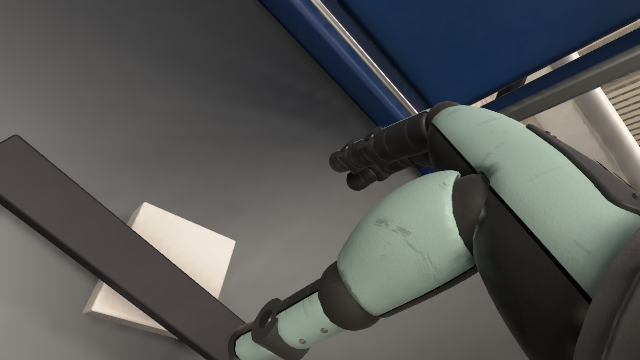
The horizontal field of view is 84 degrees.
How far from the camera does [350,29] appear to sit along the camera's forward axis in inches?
21.34

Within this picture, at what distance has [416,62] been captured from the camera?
0.578 m

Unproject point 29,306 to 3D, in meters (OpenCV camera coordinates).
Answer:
(-0.201, 0.088, 0.247)

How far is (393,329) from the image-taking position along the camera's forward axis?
47.1 cm

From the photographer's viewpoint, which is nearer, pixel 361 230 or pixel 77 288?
pixel 361 230

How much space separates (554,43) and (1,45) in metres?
0.623

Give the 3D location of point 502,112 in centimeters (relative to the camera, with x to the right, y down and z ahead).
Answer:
(27.7, -10.2, 54.1)

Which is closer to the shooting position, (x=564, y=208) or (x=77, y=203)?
(x=564, y=208)

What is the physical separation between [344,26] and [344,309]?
1.697 ft

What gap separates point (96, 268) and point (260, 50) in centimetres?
34.9

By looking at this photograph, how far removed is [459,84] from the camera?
1.907 ft

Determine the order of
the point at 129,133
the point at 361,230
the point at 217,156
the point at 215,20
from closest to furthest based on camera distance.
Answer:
the point at 361,230, the point at 129,133, the point at 217,156, the point at 215,20

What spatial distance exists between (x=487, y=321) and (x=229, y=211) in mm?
515

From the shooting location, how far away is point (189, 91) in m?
0.390

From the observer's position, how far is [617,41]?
456 mm

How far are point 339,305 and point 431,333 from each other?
0.496 metres

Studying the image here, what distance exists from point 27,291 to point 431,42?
1.837 feet

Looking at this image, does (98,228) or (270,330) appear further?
(98,228)

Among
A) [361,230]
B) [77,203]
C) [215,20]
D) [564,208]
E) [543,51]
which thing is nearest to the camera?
[564,208]

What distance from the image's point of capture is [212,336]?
0.268 metres

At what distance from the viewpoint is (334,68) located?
548 millimetres

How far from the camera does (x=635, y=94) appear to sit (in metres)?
3.664

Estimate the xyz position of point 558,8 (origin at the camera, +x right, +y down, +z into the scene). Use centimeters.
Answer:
(31.0, -22.3, 46.4)
